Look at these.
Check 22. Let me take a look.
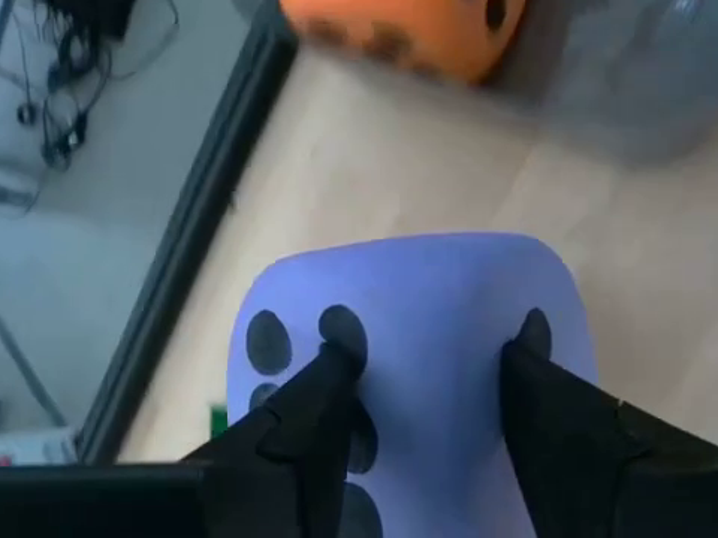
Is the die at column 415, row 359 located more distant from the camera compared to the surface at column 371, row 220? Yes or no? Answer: no
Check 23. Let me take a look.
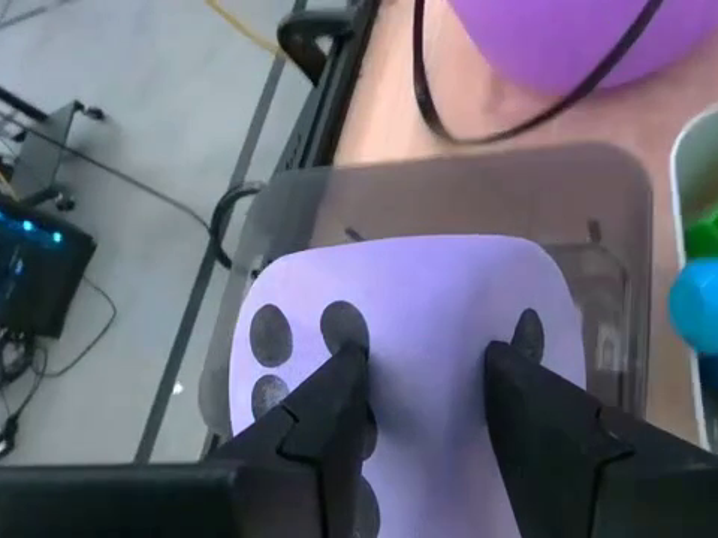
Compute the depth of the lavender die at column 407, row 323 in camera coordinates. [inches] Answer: 3.8 in
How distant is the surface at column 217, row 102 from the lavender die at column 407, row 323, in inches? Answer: 84.9 in
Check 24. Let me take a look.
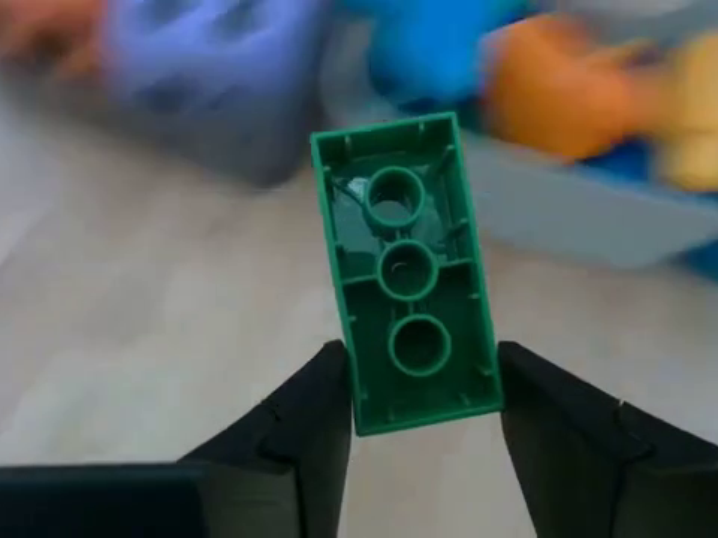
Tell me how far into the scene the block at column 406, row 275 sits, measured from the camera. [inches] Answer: 4.3 in
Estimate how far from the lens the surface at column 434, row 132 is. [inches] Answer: 4.3 in
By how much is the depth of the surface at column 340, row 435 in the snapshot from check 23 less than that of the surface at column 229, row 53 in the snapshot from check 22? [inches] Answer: 56.4 in
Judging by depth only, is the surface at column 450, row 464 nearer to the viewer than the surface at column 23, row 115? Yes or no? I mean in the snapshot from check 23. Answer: yes
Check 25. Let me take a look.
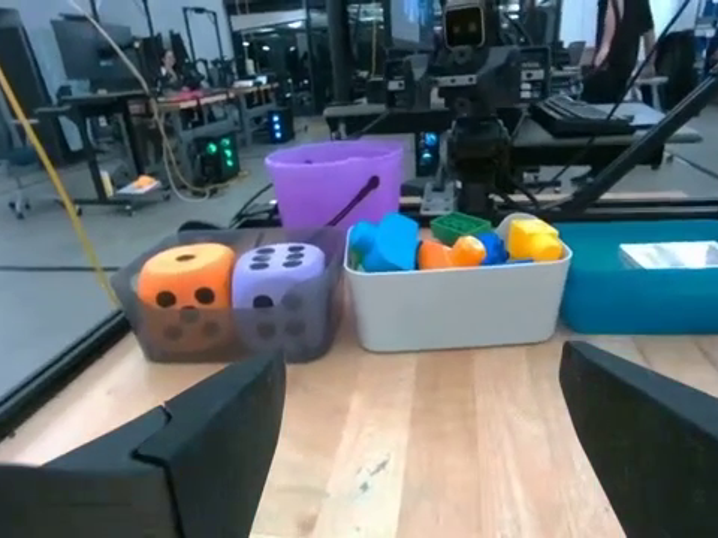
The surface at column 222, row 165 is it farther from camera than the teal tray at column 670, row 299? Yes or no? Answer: yes
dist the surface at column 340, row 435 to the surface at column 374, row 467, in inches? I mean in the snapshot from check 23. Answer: 1.3 in
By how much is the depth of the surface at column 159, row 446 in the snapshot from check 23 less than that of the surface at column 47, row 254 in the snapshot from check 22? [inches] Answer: 19.4 in
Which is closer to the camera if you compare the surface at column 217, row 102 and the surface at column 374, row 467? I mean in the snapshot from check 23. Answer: the surface at column 374, row 467
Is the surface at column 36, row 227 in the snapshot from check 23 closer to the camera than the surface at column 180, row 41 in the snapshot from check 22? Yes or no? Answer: no
